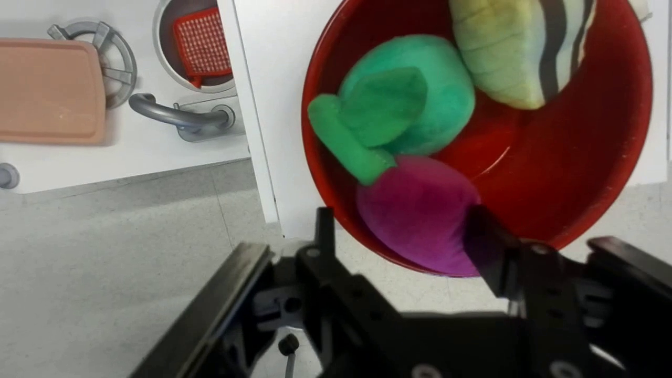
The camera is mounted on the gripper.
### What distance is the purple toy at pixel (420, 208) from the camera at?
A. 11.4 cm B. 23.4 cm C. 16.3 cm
C

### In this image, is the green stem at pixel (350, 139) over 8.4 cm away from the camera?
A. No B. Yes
B

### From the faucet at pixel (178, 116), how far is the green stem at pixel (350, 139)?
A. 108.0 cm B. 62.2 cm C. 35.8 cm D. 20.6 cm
C

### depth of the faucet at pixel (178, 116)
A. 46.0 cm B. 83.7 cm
A

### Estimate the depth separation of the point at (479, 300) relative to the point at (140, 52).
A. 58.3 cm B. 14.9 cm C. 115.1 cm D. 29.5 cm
A

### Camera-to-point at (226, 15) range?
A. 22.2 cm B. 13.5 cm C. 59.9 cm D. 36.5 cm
A

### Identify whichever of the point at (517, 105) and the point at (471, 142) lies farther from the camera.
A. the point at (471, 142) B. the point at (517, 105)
A

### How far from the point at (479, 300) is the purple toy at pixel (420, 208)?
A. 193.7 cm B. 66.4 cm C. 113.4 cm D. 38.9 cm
C

